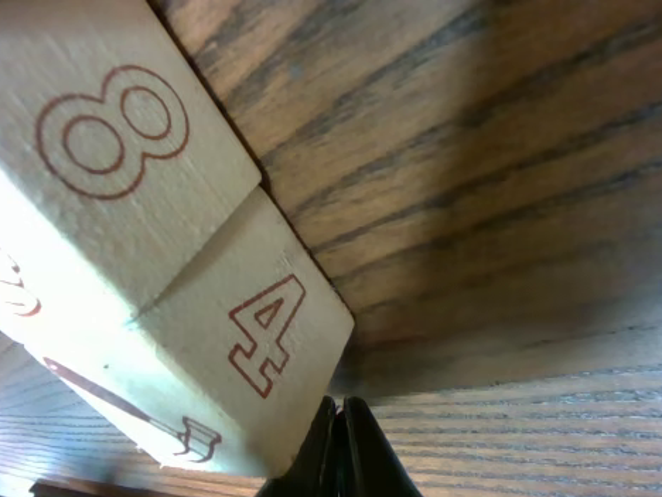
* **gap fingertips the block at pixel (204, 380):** 4.7 centimeters
